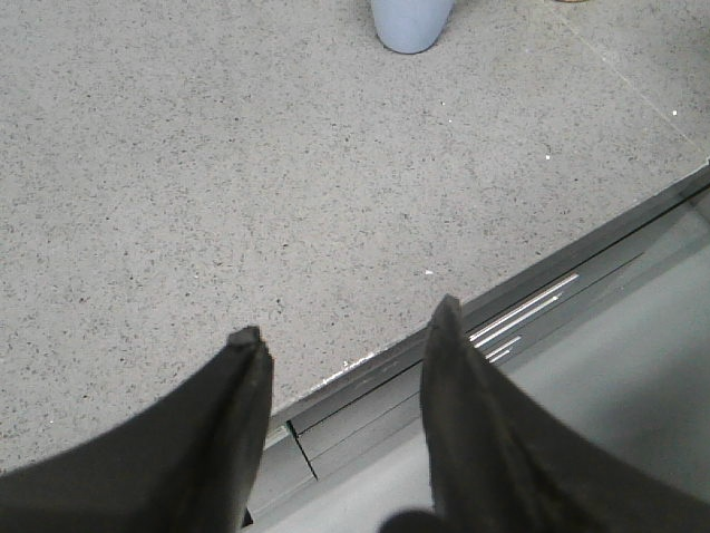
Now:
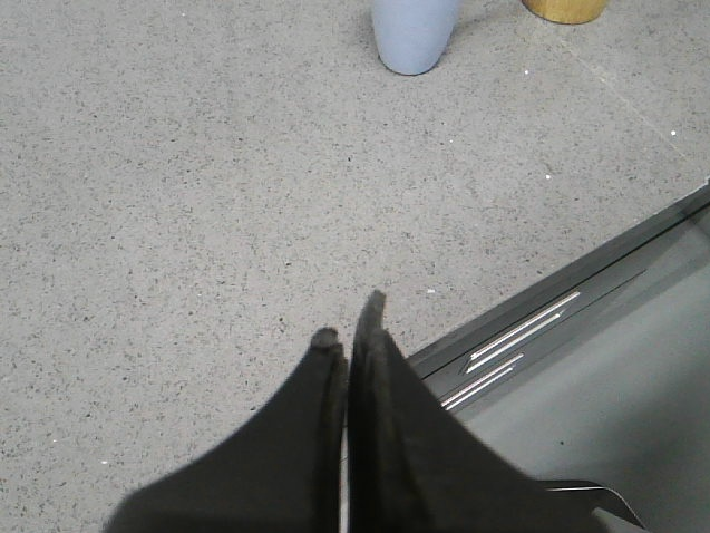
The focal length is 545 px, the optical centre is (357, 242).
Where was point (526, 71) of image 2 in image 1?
[526, 50]
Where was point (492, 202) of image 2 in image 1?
[491, 182]
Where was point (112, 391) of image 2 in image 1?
[108, 373]
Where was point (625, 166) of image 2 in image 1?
[626, 146]
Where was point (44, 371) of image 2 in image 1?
[40, 353]
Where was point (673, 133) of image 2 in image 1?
[674, 113]
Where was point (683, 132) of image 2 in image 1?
[685, 111]
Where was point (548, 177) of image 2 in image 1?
[548, 158]
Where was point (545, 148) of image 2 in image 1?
[545, 128]
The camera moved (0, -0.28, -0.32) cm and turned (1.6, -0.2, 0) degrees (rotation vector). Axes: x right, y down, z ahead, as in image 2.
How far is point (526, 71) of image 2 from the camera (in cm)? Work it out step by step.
In image 1: (526, 50)
Lens distortion: small
Corrected for the turn = (526, 50) rotated by (-1.6, 0.2, 0) degrees = (526, 67)
Disparity in y = 67 - 71 = -4 px, too small to triangulate
Depth ≈ 48.1 cm
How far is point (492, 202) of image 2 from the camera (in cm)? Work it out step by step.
In image 1: (491, 182)
Lens distortion: small
Corrected for the turn = (491, 182) rotated by (-1.6, 0.2, 0) degrees = (493, 197)
Disparity in y = 197 - 202 = -5 px, too small to triangulate
Depth ≈ 41.4 cm
